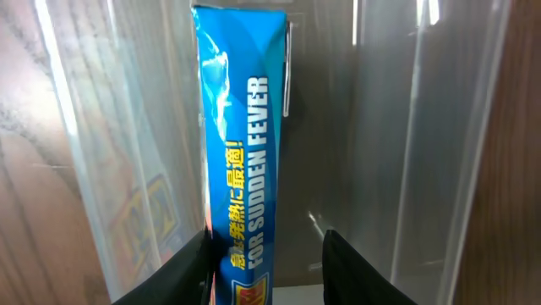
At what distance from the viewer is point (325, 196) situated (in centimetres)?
20.7

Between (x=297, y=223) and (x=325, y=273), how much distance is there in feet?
0.403

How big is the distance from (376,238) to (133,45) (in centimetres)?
22.5

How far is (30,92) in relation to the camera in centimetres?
17.4

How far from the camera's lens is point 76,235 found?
0.674ft

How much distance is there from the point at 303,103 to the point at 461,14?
0.378 feet

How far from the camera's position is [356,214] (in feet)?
0.700

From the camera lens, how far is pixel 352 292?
65 millimetres

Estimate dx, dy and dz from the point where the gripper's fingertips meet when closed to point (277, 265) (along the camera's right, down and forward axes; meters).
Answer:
(0.008, 0.059, 0.129)

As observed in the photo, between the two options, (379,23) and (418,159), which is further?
(418,159)

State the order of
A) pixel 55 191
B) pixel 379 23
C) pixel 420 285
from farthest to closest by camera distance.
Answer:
pixel 420 285, pixel 55 191, pixel 379 23

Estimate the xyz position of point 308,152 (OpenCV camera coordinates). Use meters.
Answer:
(0.029, 0.001, 0.196)

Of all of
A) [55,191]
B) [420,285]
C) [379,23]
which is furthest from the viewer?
[420,285]

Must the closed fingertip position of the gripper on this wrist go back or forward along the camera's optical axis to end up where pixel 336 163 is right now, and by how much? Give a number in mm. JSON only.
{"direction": "forward", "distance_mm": 105}

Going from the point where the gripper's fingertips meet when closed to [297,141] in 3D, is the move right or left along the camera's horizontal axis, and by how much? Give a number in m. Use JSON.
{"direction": "right", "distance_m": 0.021}

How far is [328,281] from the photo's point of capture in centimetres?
8.6

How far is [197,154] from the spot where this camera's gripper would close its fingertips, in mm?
114

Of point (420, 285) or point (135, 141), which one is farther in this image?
point (420, 285)

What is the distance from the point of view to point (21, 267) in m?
0.211

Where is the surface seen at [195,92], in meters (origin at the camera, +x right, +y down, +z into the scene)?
(-0.047, -0.038, 0.180)

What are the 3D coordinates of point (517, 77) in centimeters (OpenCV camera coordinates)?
(17.3, -5.1, 18.8)

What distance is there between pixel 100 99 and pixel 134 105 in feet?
0.072

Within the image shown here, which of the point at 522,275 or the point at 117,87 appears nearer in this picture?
the point at 117,87

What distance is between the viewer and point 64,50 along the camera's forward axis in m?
0.167

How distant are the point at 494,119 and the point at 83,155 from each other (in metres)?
0.293

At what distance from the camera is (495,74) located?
0.187m

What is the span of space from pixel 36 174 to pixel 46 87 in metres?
0.063
